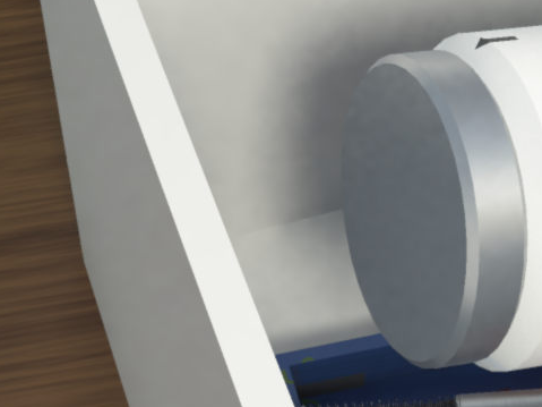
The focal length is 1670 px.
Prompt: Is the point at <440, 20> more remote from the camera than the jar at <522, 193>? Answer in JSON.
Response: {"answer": true}

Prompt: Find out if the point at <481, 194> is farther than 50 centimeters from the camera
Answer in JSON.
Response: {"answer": false}

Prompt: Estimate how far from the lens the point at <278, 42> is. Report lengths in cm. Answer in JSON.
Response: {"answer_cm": 52.7}

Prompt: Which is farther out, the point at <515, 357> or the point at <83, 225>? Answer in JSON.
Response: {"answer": "point at <83, 225>"}

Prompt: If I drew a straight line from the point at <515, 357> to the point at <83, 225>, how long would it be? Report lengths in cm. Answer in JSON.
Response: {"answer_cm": 19.9}

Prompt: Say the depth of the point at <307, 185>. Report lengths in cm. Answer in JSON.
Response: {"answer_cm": 58.4}

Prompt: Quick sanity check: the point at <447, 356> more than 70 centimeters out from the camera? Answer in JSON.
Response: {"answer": false}

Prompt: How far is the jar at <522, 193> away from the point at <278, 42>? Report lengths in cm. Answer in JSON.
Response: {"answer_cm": 17.1}

